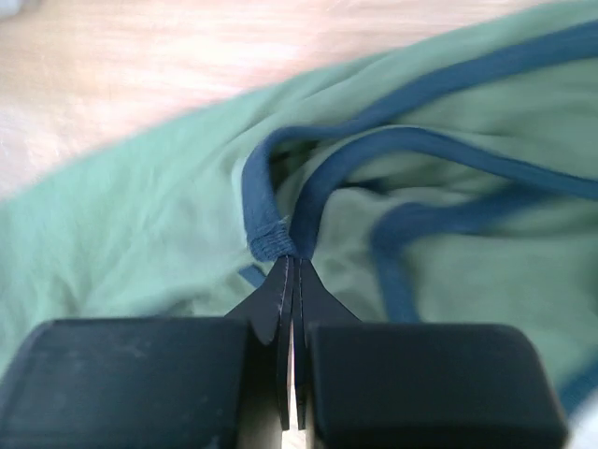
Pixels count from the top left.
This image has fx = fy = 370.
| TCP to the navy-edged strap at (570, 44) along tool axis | 0.07 meters. |
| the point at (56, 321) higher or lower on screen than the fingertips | Lower. |
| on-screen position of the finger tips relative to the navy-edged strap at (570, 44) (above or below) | Below. |
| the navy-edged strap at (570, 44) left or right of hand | Right. |
